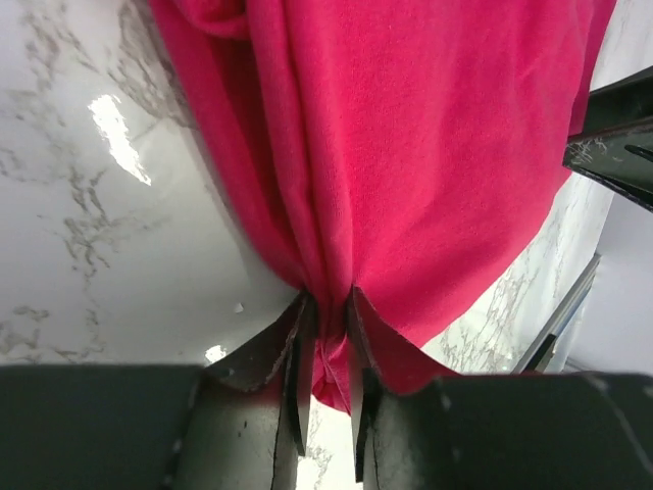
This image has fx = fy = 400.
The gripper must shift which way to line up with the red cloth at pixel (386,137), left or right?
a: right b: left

a: right

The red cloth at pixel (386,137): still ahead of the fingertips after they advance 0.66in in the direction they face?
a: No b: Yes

b: Yes

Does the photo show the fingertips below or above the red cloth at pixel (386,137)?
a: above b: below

b: below

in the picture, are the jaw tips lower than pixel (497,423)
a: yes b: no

b: no

